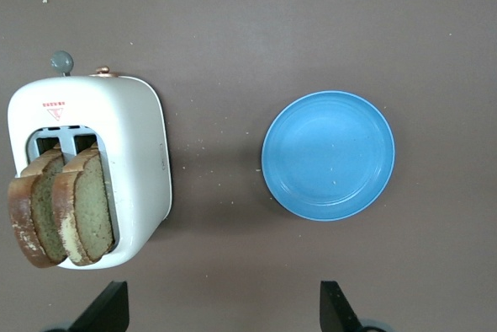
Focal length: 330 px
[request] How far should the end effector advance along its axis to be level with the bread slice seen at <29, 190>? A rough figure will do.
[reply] 13 cm.
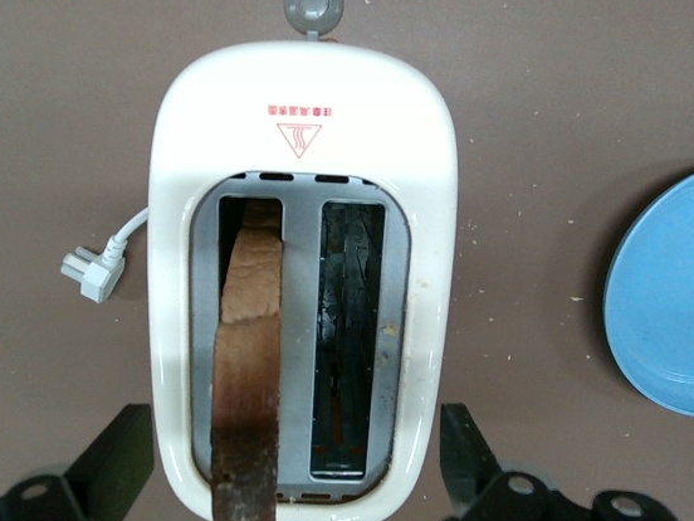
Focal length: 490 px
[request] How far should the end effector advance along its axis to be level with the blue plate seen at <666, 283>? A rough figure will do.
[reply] 20 cm.
